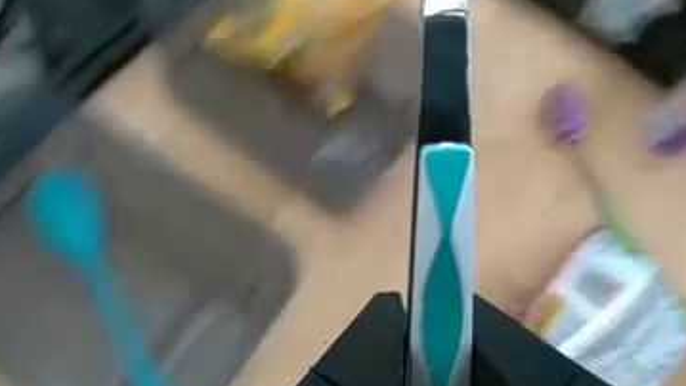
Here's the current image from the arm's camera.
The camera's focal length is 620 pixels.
The nearer to the camera, of point <566, 69> and point <144, 291>, is point <144, 291>.
distance from point <144, 291> to point <278, 316> is roughly 8.6 cm
The distance between the lens and point <291, 37> is 45.3 cm.
